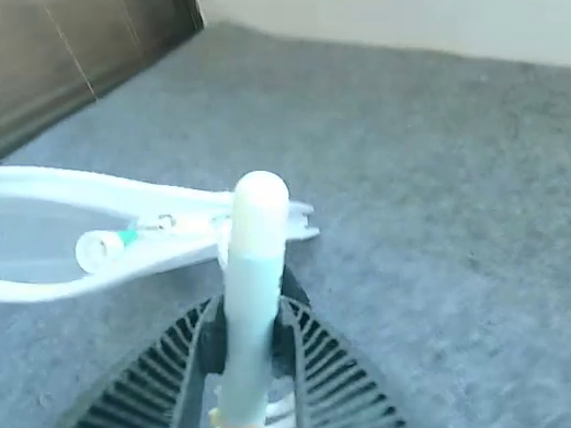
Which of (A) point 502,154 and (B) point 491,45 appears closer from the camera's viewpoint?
(A) point 502,154

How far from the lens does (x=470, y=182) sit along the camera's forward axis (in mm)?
343

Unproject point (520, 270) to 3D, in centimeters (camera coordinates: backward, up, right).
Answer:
(-27.9, -3.2, 13.1)

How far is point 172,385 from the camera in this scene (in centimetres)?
9.5

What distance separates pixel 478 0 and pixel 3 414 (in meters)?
0.478

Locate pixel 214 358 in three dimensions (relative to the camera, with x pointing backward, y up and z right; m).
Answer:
(-0.119, -0.035, -0.017)

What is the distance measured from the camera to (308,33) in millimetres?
597

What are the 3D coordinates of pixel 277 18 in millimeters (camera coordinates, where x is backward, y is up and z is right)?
(-616, 244, -10)

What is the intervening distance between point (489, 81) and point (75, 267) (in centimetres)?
36.6

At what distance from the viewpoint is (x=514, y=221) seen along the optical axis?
30.8 cm

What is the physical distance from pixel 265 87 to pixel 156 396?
47.6 cm

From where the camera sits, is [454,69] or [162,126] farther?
[162,126]

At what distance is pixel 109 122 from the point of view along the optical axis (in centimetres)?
57.5

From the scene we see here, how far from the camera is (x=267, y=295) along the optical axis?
0.116m

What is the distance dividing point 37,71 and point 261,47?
28.4 cm

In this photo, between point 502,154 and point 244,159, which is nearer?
point 502,154

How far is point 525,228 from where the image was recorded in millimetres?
301

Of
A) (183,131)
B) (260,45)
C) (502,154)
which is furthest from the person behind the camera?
(260,45)

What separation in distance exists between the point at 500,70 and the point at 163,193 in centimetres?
34.9

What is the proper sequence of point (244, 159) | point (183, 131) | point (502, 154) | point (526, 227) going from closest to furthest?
point (526, 227) → point (502, 154) → point (244, 159) → point (183, 131)

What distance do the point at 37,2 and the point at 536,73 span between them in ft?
1.834

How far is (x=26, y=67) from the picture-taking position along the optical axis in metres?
0.612

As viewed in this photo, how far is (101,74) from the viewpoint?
675 millimetres
